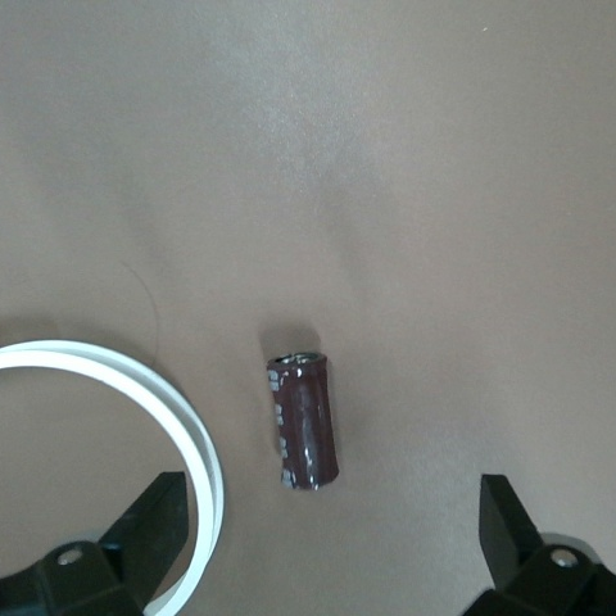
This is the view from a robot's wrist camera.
Wrist camera up/down from the gripper's centerline toward the strip at column 143, row 398: up
remaining stroke from fingertips to the capacitor at column 303, row 422: 7.1 cm
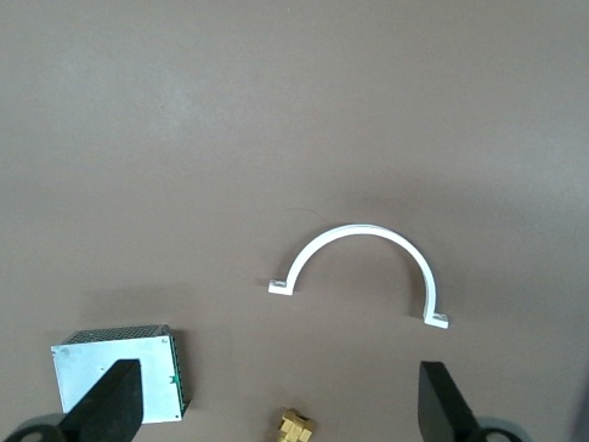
remaining stroke from fingertips to the grey metal box at column 86, row 372: 32.9 cm
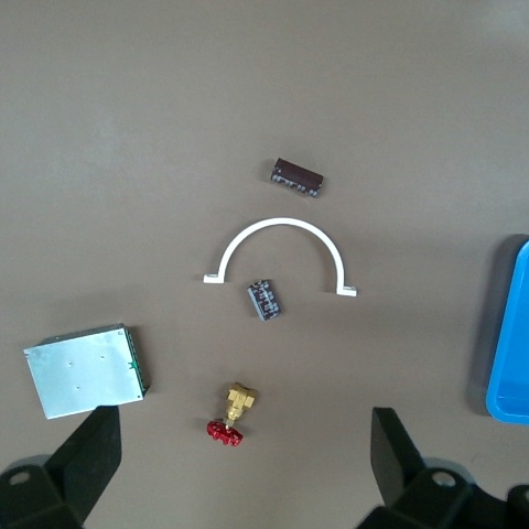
remaining stroke from fingertips to the dark brown electrolytic capacitor at column 297, row 177: 37.7 cm
